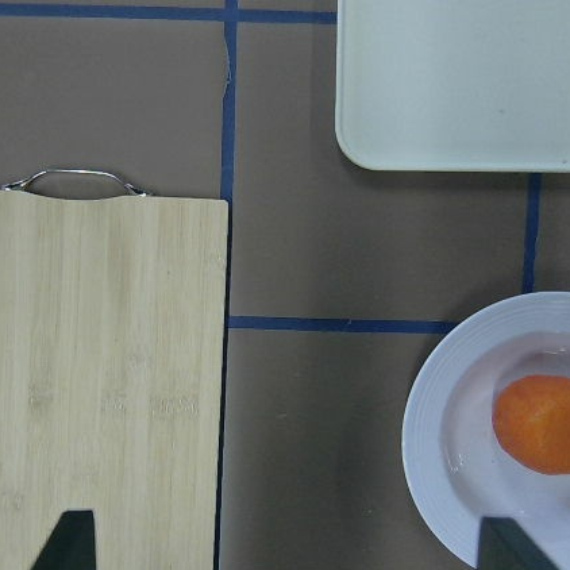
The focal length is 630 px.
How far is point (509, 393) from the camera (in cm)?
47.3
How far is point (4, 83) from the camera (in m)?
0.500
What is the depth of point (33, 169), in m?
0.502
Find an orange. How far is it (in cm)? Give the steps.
Position in the image: (549, 418)
Endpoints: (550, 376), (550, 473)
Apparent size = 473 − 376 = 97 px
Actual size ≈ 6.9 cm
Depth = focal length × actual size / apparent size = 630 × 6.9 / 97 = 44.8 cm
